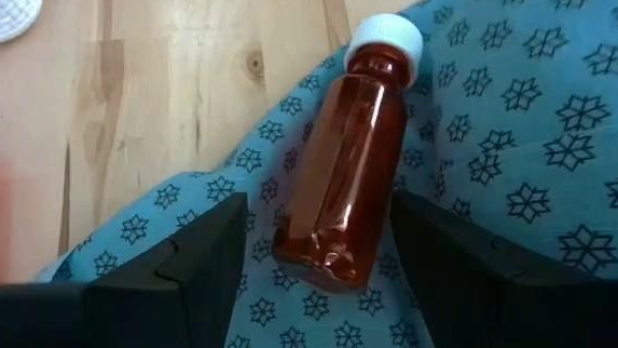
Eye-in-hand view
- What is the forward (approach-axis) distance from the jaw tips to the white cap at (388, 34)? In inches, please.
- About 1.8 inches.
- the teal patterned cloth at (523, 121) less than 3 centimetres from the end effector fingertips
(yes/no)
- No
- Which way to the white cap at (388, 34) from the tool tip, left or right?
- Right!
